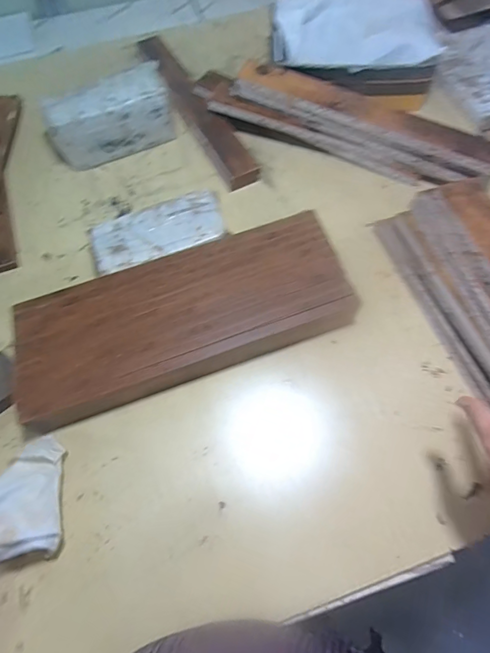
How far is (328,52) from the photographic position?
0.736 metres

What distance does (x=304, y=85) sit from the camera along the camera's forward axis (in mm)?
673

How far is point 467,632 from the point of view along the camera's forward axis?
1128 mm

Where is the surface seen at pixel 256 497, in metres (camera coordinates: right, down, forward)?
(0.015, 0.213, 0.481)

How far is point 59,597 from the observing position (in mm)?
441

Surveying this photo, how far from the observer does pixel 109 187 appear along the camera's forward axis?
71.4 cm

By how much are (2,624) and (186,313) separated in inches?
16.18

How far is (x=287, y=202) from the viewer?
69.0 cm

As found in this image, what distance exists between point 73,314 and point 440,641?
54.33 inches

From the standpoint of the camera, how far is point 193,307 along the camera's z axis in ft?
1.755

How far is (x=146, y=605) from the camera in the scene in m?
0.435

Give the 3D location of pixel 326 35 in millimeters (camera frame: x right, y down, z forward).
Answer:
(157, -560, 743)

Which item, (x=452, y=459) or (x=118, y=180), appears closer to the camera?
(x=452, y=459)

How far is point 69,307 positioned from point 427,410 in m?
0.509

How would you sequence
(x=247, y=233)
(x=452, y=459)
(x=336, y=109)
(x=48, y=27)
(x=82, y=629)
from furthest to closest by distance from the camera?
(x=48, y=27) > (x=336, y=109) > (x=247, y=233) > (x=452, y=459) > (x=82, y=629)

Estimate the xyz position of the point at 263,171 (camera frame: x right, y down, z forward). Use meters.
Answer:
(0.035, -0.286, 0.710)

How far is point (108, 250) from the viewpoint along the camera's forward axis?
0.580 metres

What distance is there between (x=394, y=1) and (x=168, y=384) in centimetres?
83.5

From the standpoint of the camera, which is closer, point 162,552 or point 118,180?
point 162,552

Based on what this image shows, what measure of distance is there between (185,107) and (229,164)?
0.613 feet

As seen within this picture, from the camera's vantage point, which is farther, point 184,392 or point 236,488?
point 184,392

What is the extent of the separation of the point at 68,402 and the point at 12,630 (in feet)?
0.826

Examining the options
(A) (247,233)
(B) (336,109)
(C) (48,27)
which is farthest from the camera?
(C) (48,27)
